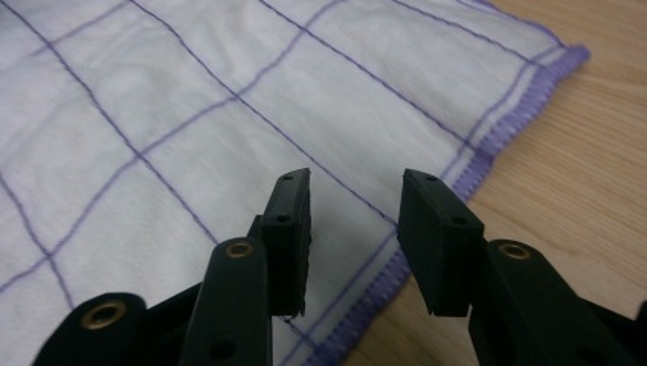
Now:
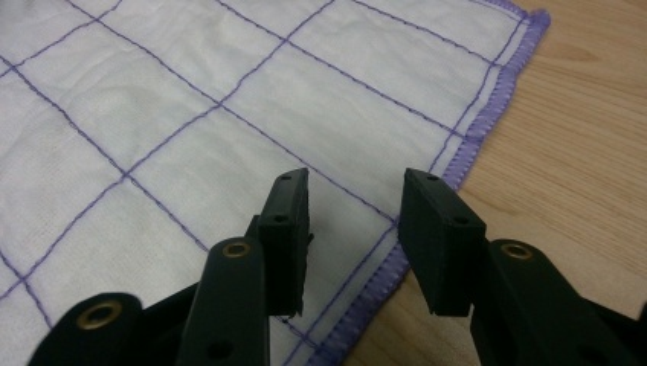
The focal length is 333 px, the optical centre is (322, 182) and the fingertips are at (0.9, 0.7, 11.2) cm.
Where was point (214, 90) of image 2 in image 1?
[232, 82]
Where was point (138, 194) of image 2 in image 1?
[151, 178]
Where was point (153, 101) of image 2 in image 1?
[171, 84]
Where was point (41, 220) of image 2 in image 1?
[65, 199]
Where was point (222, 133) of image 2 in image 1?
[237, 125]
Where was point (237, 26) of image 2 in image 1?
[258, 13]
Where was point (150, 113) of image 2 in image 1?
[168, 96]
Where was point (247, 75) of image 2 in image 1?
[266, 68]
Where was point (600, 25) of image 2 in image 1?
out of view
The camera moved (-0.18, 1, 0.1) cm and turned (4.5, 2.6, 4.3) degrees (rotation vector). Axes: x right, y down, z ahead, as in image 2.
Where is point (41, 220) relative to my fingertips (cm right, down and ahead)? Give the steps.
Match in image 1: (65, 199)
Lens distortion: small
Corrected for the turn = (65, 199) rotated by (-4.5, -2.6, -4.3) degrees = (40, 247)
Parallax in y = 247 - 220 = 27 px
Pixels from centre = 247 - 182 = 65 px
Depth = (focal length * move down - pixels from centre * move ahead) / parallax = (333 * 1 - 65 * 0.1) / 27 = (333 - 6.5) / 27 = 326.5 / 27 = 12.1 cm
Right of the camera = (x - centre x) * depth / focal length = (41 - 322) * 12.1 / 333 = -10.2 cm
Down from the camera = (y - centre y) * depth / focal length = (220 - 182) * 12.1 / 333 = 1.4 cm
Offset = (right, down, depth) - fingertips = (-10.2, 1.4, 12.1) - (0.9, 0.7, 11.2) = (-11.1, 0.7, 0.9) cm
Between the fingers? no
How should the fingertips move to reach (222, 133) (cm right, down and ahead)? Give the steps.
Match in image 1: (237, 125)
Lens distortion: small
Corrected for the turn = (237, 125) rotated by (-4.5, -2.6, -4.3) degrees = (219, 158)
Parallax in y = 158 - 133 = 25 px
Pixels from centre = 158 - 182 = -24 px
Depth = (focal length * move down - pixels from centre * move ahead) / parallax = (333 * 1 - (-24) * 0.1) / 25 = (333 - (-2.4)) / 25 = 335.4 / 25 = 13.4 cm
Right of the camera = (x - centre x) * depth / focal length = (222 - 322) * 13.4 / 333 = -4.0 cm
Down from the camera = (y - centre y) * depth / focal length = (133 - 182) * 13.4 / 333 = -2.0 cm
Offset = (right, down, depth) - fingertips = (-4.0, -2.0, 13.4) - (0.9, 0.7, 11.2) = (-4.9, -2.7, 2.2) cm
Between the fingers? no
